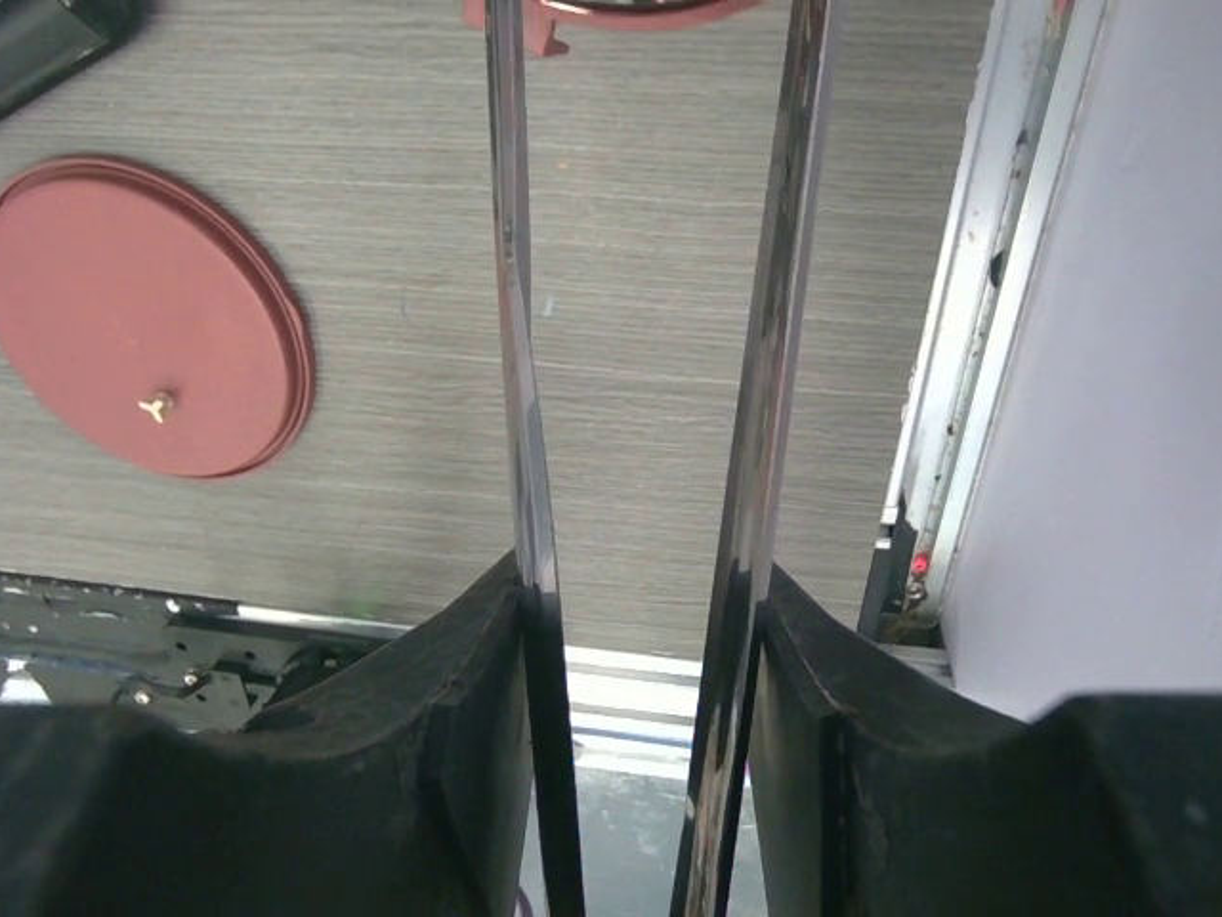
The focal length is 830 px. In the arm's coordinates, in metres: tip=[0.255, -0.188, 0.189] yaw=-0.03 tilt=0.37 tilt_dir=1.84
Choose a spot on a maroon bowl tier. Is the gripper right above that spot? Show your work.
Maroon bowl tier: pixel (140, 306)
Spot straight below the gripper: (702, 272)
Gap right in the picture ≈ -0.228 m
Gap up in the picture ≈ -0.019 m
Picture right, in the arm's axes = (cos(yaw), sin(yaw)) = (cos(-0.03), sin(-0.03)) = (1.000, -0.030)
Picture up, in the arm's axes = (-sin(yaw), cos(yaw)) = (0.030, 1.000)
Move = gap right × picture right + gap up × picture up = -0.228 × (1.000, -0.030) + (-0.019) × (0.030, 1.000) = (-0.229, -0.012) m
Goal = tip + move = (0.255, -0.188) + (-0.229, -0.012) = (0.026, -0.200) m
Distance to move = √((-0.229)² + (-0.012)²) = 0.229 m
Lined up (within 0.02 m)? 0.229 ≥ 0.02, so no
